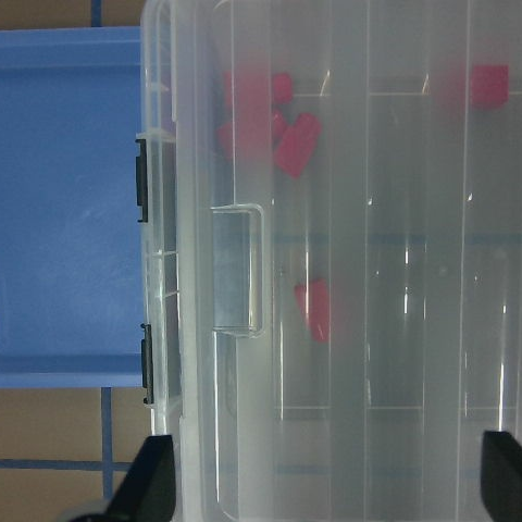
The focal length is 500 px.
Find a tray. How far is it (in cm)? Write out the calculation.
Location: (45, 219)
Endpoints: (36, 30), (40, 387)
Span in the image = sqrt((40 - 36)**2 + (387 - 30)**2) = 357 px
Real span ~ 33.1 cm
Depth = focal length * real span / span in the image = 500 * 33.1 / 357 = 46.4 cm
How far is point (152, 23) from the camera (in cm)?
31.1
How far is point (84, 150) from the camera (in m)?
0.49
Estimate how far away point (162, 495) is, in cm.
13.3
